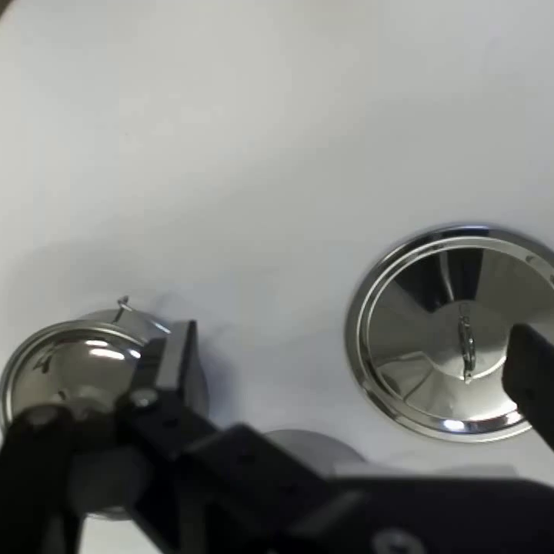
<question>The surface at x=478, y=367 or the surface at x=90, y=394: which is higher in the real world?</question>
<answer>surface at x=90, y=394</answer>
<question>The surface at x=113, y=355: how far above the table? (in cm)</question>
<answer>4.1</answer>
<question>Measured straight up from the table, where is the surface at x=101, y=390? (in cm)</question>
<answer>4.3</answer>
